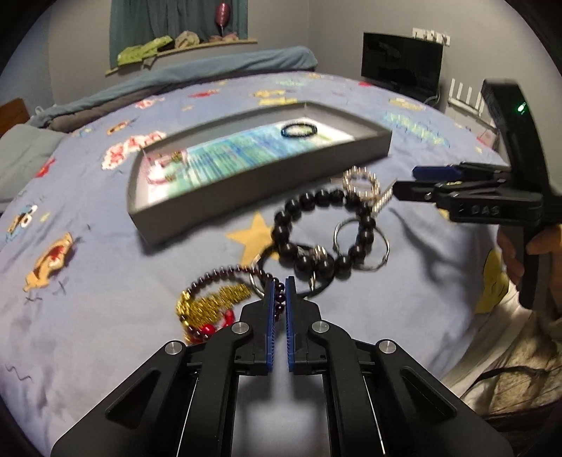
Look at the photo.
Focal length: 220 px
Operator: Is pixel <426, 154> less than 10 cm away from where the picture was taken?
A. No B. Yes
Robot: A. No
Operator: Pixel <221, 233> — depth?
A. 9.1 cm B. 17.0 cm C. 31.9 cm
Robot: B. 17.0 cm
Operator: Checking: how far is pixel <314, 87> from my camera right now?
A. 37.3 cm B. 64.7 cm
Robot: B. 64.7 cm
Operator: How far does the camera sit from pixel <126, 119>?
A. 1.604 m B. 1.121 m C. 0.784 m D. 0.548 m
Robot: D. 0.548 m
